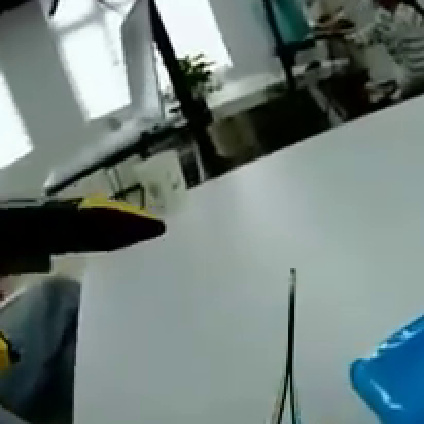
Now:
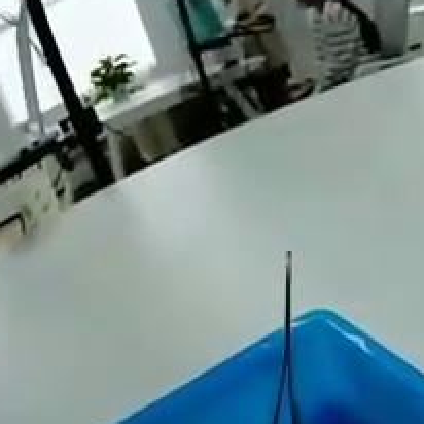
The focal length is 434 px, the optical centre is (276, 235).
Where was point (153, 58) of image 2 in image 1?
[229, 60]
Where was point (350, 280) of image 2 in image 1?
out of view
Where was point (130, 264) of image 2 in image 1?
[286, 235]
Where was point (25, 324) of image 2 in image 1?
[180, 287]
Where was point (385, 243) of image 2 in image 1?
out of view
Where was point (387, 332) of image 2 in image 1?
out of view
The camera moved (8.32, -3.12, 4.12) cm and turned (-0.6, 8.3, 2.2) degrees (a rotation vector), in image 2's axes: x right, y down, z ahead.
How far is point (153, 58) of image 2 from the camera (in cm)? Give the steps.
Match in image 1: (229, 60)
Lens distortion: too large to triangulate
Estimated depth ~ 399.9 cm
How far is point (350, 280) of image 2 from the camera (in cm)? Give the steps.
Match in image 1: out of view, so can't triangulate
Estimated depth ~ 27.1 cm
